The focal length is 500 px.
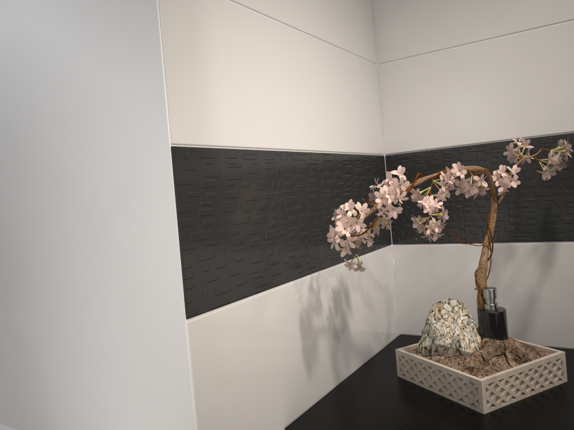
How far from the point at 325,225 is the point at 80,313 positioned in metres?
0.57

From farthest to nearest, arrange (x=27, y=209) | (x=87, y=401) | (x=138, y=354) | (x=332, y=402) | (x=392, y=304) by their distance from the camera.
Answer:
(x=392, y=304) → (x=332, y=402) → (x=27, y=209) → (x=87, y=401) → (x=138, y=354)

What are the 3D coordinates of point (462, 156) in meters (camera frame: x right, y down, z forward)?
(0.50, -0.12, 1.41)

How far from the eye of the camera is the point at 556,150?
47.3 inches

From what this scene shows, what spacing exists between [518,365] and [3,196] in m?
1.15

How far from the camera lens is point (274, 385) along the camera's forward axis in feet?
3.19

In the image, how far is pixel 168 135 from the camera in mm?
786

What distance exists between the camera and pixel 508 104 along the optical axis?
134 centimetres

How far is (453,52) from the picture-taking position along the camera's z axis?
1410 mm

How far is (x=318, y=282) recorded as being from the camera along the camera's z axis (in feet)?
3.75

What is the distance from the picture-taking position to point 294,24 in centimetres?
113

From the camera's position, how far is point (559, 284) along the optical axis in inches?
51.1

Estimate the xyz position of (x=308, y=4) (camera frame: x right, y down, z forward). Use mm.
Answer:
(50, -466, 1188)

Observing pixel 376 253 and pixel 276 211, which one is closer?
pixel 276 211

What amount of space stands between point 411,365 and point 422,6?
1.00 m

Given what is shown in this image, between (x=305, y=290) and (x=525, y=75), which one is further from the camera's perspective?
(x=525, y=75)

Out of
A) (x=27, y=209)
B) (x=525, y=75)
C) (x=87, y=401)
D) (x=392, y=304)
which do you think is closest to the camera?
(x=87, y=401)

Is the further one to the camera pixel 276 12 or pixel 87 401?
pixel 276 12

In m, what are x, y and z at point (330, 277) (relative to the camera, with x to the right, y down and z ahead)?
(0.10, 0.19, 1.19)

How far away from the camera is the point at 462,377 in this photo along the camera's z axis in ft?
3.34

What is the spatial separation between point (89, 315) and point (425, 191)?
982 mm

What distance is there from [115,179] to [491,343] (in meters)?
0.87

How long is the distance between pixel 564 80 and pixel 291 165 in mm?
757
